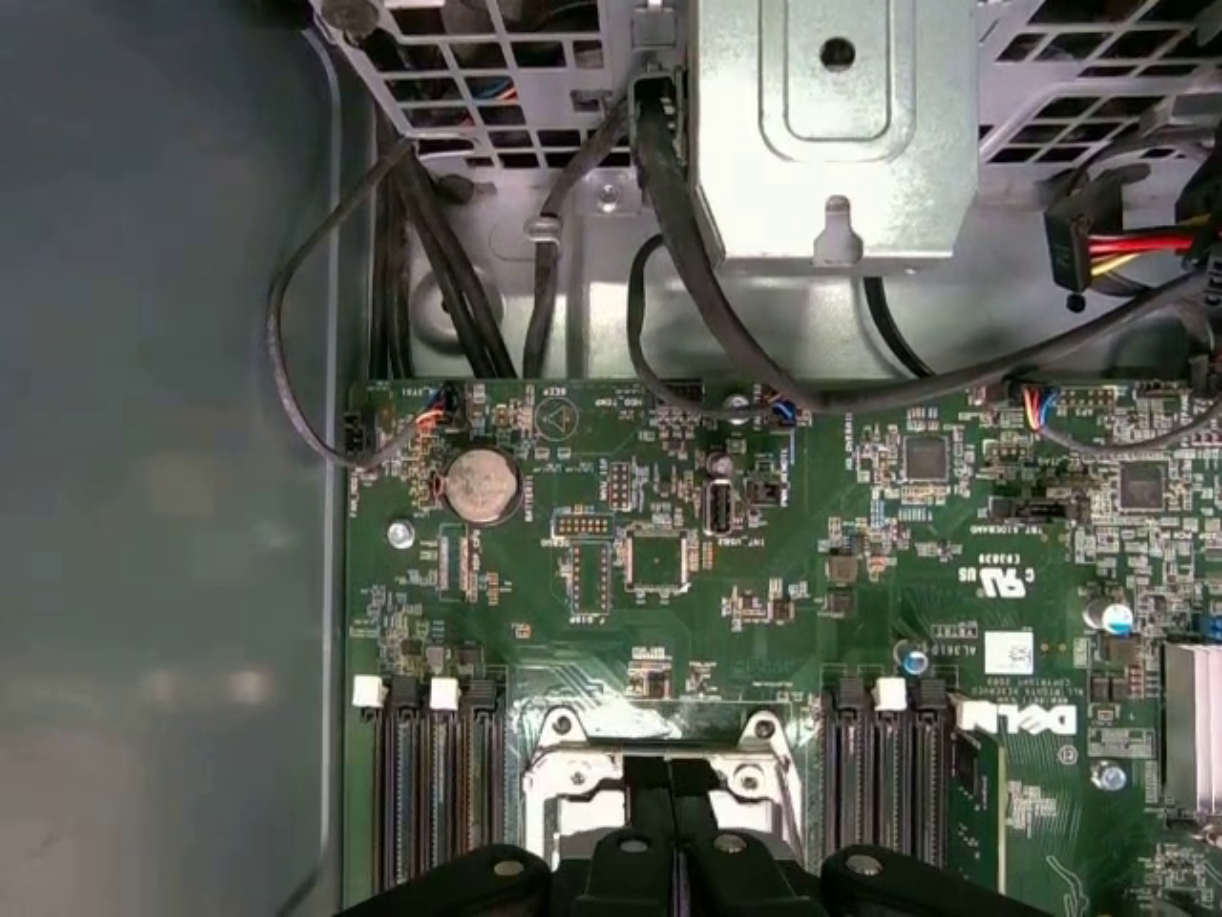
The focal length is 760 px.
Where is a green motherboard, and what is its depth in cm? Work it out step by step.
Position in the image: (608, 554)
Edge pixels: (346, 641), (1163, 653)
Size in the image = √((1163 − 346)² + (653 − 641)²) = 817 px
True size ≈ 22.6 cm
Depth = focal length × true size / size in the image = 760 × 22.6 / 817 = 21.0 cm
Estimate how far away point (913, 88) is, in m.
0.129
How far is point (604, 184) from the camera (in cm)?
22.4
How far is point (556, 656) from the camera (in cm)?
21.1
